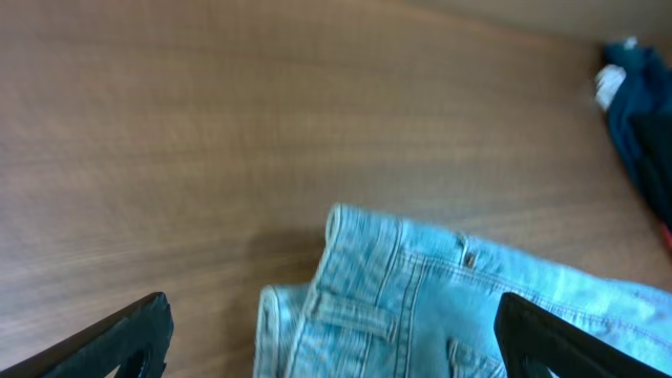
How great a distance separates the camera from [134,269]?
167 millimetres

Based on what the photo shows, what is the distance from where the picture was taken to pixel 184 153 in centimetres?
19.8

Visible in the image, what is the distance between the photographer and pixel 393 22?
0.332 m

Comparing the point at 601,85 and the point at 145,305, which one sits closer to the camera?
the point at 145,305

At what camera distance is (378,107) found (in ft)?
0.918

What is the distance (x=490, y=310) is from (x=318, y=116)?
0.570 feet

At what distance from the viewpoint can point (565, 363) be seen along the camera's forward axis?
0.222ft

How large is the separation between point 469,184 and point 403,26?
16.9 centimetres

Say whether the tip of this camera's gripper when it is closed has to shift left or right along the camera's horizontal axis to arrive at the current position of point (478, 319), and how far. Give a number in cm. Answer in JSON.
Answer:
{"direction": "right", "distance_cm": 8.7}

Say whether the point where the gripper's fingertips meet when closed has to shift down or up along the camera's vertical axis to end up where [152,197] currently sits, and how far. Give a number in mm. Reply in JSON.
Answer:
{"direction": "up", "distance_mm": 29}

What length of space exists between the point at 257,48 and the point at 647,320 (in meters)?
0.392

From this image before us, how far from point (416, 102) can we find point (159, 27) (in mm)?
206

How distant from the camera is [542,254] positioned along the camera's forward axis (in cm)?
30.0

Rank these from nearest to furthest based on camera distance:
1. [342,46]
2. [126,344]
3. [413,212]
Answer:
[126,344] < [413,212] < [342,46]

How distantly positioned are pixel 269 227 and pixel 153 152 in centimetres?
7.7

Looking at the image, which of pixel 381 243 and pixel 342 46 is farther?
pixel 342 46

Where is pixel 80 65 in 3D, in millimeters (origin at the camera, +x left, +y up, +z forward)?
(145, 71, 192)

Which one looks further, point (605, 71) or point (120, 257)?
point (605, 71)

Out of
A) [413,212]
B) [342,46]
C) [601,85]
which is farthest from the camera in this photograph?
[601,85]

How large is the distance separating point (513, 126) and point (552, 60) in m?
0.180

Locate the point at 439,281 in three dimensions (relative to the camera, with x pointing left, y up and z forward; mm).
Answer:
(-59, -53, 195)

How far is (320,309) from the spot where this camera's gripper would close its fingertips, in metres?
0.077

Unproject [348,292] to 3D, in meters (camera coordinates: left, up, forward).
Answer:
(-0.006, -0.052, 0.173)

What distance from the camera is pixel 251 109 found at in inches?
8.99

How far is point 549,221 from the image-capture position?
322mm

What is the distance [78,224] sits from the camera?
164 millimetres

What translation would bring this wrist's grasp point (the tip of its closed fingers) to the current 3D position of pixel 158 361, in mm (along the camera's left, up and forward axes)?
(46, -12, -6)
